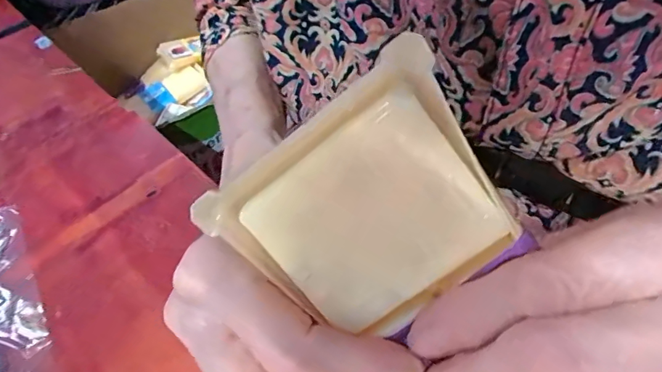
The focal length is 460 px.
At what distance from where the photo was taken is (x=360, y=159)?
0.414 feet

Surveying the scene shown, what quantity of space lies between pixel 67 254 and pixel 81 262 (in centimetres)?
1.3

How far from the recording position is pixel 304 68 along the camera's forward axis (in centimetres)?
23.9

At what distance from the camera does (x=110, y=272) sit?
0.847 ft

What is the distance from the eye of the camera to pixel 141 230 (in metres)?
0.274

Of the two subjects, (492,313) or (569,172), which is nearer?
(492,313)

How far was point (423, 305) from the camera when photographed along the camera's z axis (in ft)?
0.442

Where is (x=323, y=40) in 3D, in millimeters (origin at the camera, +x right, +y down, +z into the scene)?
(-4, -72, 227)

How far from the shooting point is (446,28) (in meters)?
0.160

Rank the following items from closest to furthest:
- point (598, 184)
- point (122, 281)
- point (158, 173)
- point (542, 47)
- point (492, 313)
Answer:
point (492, 313) < point (542, 47) < point (598, 184) < point (122, 281) < point (158, 173)

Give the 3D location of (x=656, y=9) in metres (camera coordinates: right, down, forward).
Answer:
(0.098, -0.053, 0.137)

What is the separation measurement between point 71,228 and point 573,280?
0.277m

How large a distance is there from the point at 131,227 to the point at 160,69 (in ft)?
1.978

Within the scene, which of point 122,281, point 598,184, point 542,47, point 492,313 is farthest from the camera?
point 122,281

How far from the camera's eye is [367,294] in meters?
0.136

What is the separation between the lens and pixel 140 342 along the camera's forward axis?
23.0 centimetres

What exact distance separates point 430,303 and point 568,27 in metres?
0.097

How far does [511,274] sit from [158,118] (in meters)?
0.628

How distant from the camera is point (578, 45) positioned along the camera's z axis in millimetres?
147

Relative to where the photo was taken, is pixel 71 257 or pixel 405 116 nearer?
pixel 405 116

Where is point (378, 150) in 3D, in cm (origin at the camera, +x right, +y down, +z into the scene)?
(1.3, -1.0, 12.5)

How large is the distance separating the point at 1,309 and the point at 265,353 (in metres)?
0.105

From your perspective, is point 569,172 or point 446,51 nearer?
point 446,51
